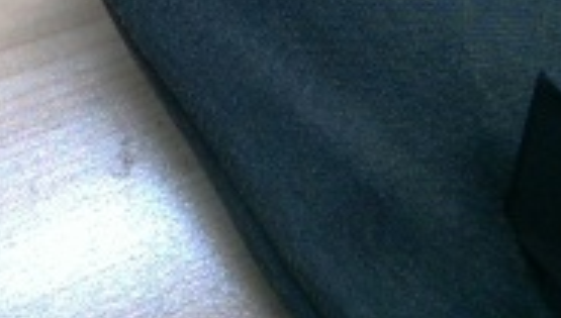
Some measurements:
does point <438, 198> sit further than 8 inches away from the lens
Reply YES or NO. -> NO.
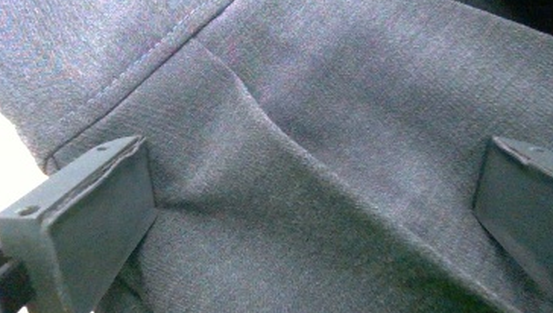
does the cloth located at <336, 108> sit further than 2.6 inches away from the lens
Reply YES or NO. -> YES.
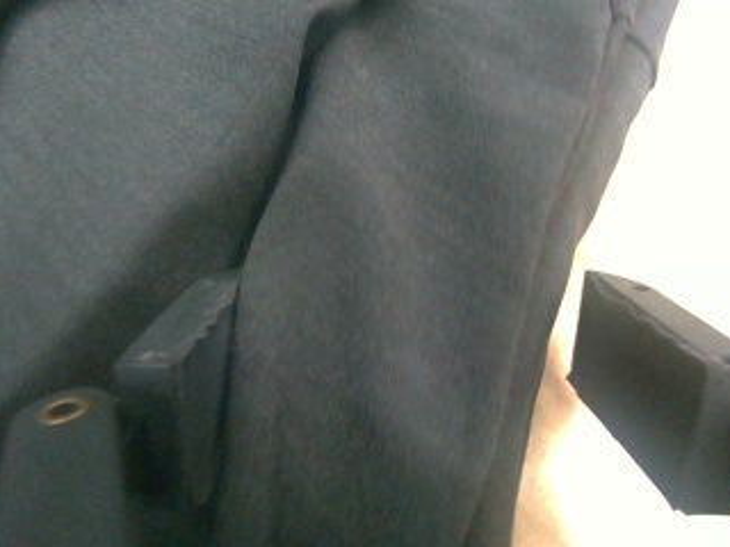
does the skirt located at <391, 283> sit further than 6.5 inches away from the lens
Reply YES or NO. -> NO.
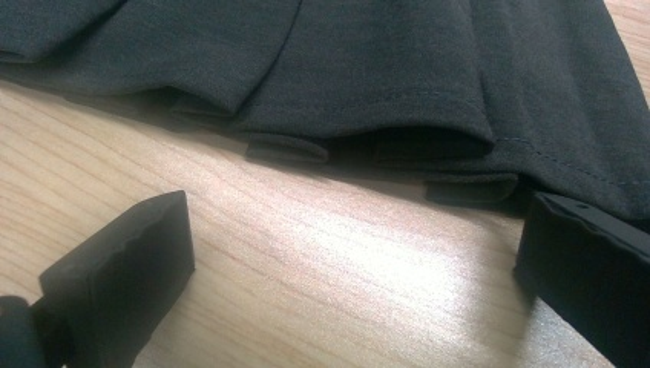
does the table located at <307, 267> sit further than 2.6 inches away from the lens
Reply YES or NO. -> YES.
